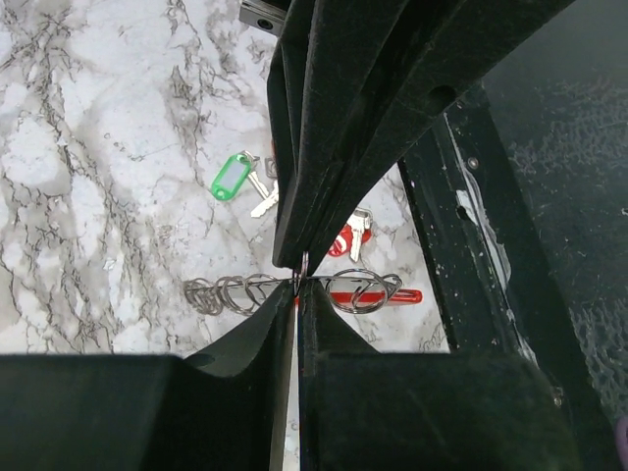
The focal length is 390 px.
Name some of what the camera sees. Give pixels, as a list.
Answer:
- keyring [377, 292]

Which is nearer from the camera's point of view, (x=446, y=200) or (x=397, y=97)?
(x=397, y=97)

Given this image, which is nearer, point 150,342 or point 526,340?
point 150,342

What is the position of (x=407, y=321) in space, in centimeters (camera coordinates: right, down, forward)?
(8.0, 7.1, 34.1)

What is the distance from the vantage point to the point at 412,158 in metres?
0.400

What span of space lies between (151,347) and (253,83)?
26.9 centimetres

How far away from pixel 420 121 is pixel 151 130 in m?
0.316

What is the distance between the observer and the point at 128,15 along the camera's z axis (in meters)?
0.391

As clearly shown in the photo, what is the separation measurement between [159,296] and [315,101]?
0.844 ft

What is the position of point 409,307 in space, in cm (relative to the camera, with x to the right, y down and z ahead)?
(8.3, 6.0, 34.6)

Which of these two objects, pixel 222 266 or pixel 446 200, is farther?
pixel 446 200

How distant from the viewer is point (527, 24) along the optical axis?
8.3cm

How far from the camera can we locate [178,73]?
38.0 cm

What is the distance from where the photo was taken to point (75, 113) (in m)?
0.347

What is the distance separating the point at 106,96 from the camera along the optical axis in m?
0.358

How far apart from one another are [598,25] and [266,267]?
1.867ft

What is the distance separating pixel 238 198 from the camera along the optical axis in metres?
0.349

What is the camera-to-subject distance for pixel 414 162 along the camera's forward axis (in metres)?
0.399
